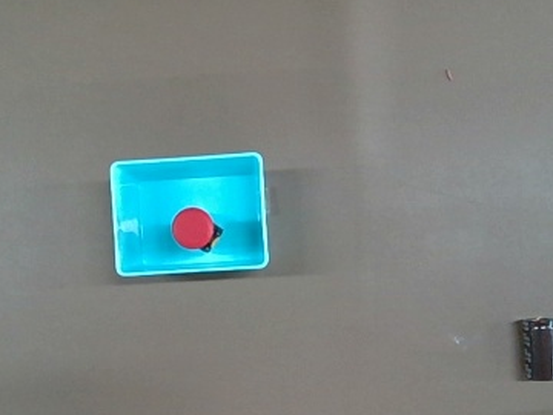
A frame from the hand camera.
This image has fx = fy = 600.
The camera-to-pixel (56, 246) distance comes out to 0.624 m.
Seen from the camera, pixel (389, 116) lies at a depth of 0.634 m.
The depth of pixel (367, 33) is 0.643 m.
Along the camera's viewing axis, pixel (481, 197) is 0.623 m out.
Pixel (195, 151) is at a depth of 0.633 m.
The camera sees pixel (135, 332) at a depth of 0.614 m.
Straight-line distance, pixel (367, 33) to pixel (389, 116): 0.089 m.
